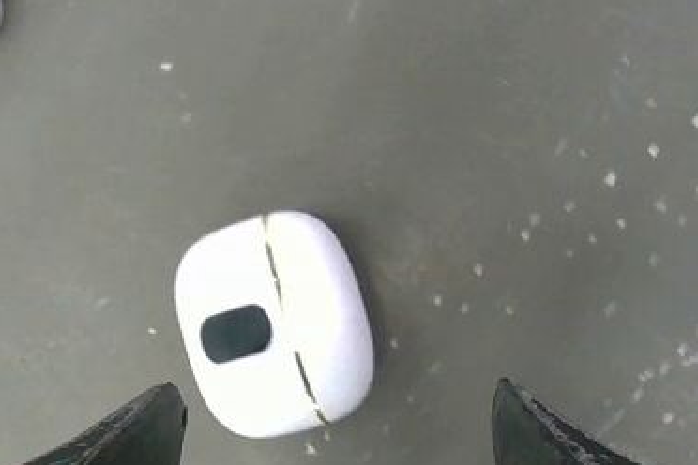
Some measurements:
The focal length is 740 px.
the small white charging case near column 271, row 310 grasp width (millimetres) = 44
the small white charging case near column 271, row 310 depth estimate (millimetres) = 172
